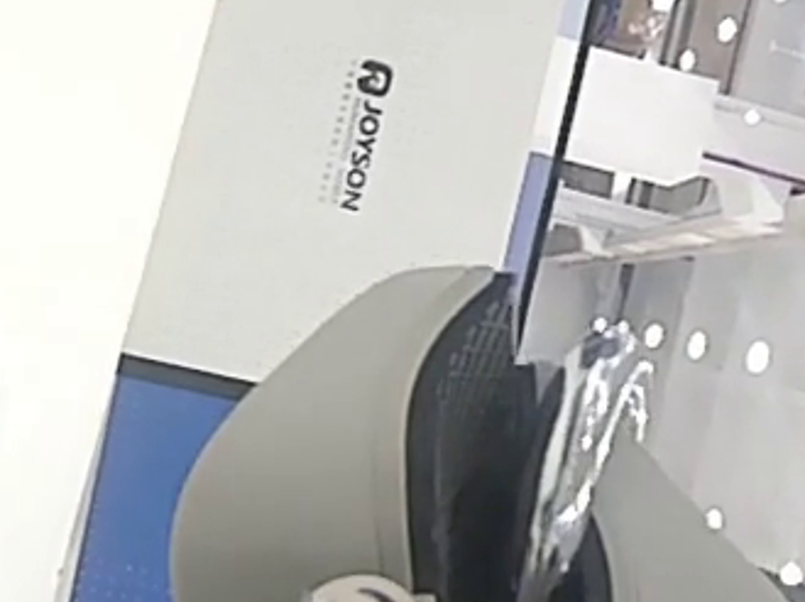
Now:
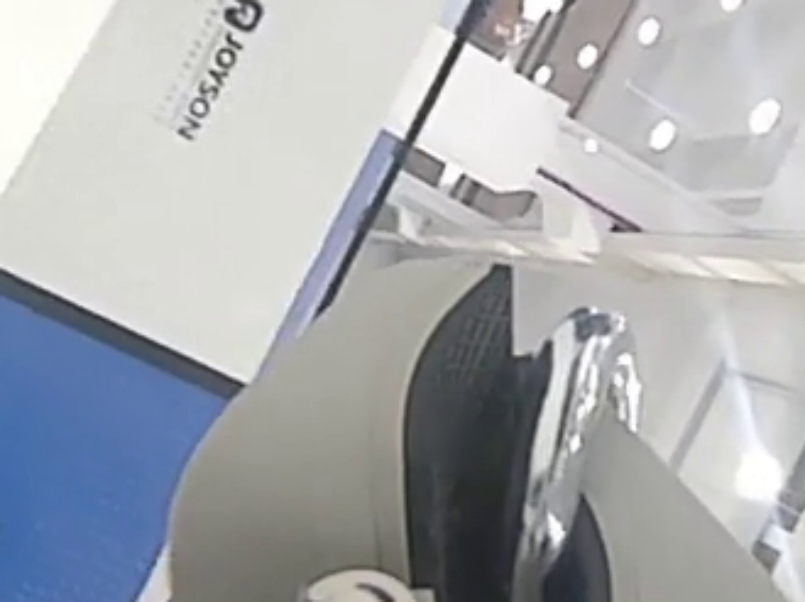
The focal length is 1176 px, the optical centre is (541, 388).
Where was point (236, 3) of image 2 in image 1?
[365, 72]
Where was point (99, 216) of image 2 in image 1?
[290, 304]
